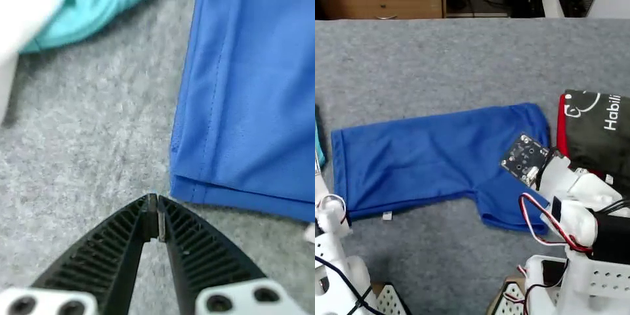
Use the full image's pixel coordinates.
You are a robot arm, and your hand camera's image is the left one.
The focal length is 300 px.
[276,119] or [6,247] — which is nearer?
[276,119]

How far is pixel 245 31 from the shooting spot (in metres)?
0.135

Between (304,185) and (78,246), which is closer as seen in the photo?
(78,246)

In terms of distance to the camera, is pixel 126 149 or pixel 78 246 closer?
pixel 78 246

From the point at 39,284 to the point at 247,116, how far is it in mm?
104

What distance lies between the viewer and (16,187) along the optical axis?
0.162 metres

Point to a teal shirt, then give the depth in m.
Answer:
(78, 20), 0.136 m

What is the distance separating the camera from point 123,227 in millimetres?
111

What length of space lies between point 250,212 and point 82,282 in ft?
0.302

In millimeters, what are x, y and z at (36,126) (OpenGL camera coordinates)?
(-63, 16, -158)

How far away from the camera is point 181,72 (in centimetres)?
14.7

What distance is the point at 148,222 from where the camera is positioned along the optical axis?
0.390ft

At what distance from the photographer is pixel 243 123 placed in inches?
5.32

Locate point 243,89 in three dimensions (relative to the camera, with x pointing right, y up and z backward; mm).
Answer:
(39, 31, -135)

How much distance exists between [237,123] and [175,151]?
0.032 m

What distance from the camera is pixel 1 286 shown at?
0.167 meters

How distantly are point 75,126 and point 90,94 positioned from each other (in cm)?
1.8

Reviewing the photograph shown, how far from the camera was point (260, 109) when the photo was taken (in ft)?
0.439
